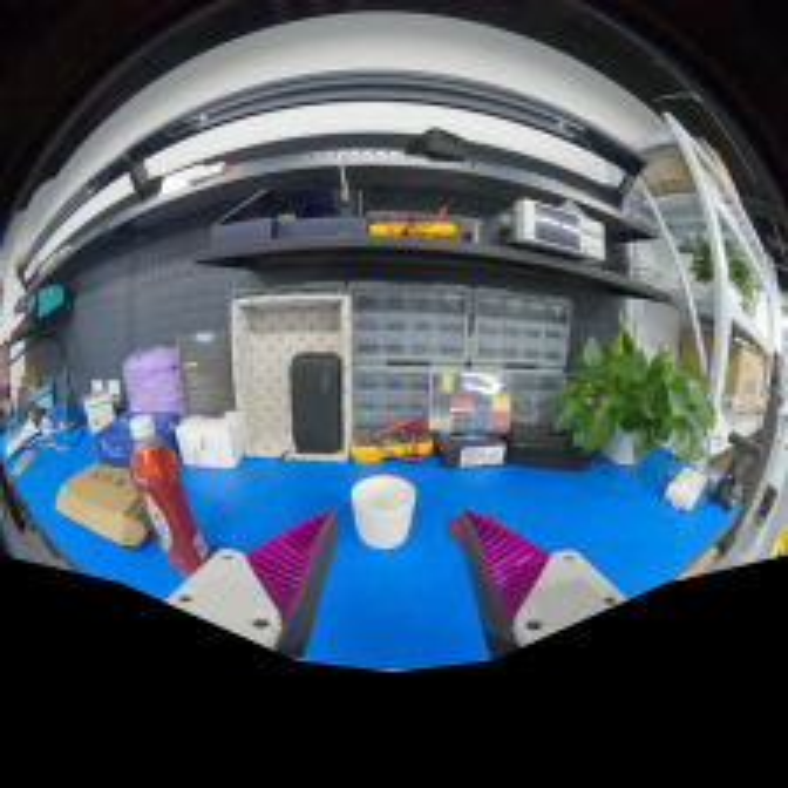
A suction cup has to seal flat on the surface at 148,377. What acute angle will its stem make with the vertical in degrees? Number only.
87
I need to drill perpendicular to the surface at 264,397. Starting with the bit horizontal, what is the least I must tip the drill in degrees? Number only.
0
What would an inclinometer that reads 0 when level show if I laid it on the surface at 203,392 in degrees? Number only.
87
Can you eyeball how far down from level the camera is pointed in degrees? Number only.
16
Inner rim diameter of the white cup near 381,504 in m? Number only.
0.08
